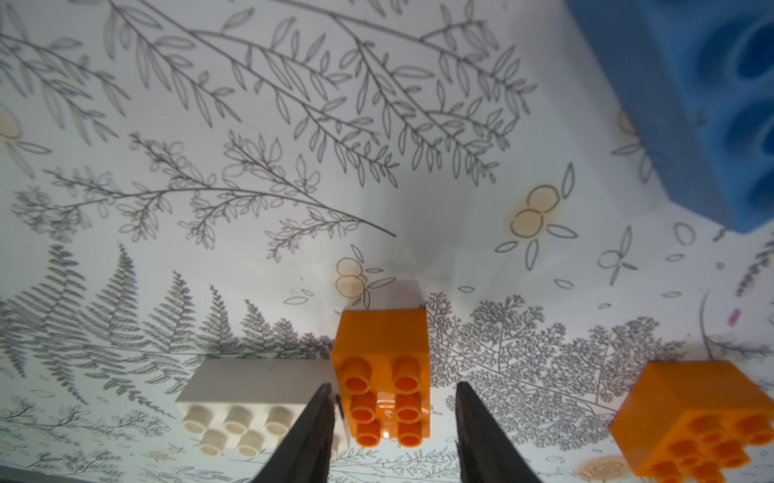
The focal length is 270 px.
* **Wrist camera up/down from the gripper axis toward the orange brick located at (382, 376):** up
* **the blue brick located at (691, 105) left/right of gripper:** right
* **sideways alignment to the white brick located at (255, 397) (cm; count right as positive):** -5.2
